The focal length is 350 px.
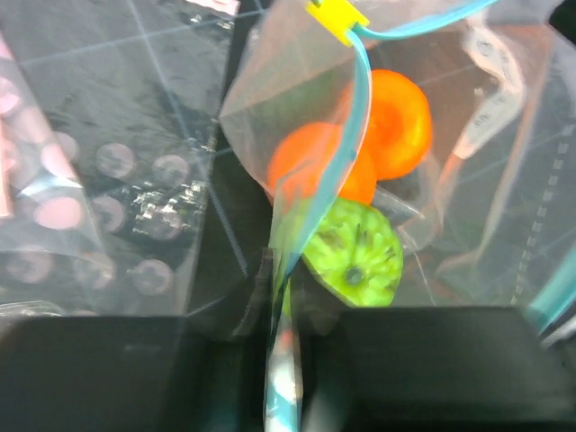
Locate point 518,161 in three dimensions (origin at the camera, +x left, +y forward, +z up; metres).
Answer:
(-0.257, 0.390, 0.063)

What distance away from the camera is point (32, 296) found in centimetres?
23.4

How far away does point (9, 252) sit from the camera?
232mm

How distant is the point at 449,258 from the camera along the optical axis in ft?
1.16

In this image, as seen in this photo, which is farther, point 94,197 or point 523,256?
point 523,256

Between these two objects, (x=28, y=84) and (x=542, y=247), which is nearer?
(x=28, y=84)

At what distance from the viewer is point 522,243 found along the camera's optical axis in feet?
1.25

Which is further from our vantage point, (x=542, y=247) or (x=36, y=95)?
(x=542, y=247)

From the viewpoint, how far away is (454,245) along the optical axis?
1.176ft

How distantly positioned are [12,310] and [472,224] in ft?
1.32

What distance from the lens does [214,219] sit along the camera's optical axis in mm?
279

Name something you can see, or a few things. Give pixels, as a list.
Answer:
- green fruit (355, 256)
- yellow slider (335, 16)
- zipper (359, 118)

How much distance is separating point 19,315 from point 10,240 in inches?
2.00

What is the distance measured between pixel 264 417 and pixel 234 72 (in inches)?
11.06

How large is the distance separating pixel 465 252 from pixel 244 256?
0.23 metres

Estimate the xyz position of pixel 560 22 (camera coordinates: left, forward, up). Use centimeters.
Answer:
(-7.7, 9.9, 5.5)

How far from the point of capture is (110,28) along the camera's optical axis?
0.27 meters

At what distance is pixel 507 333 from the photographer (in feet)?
0.11
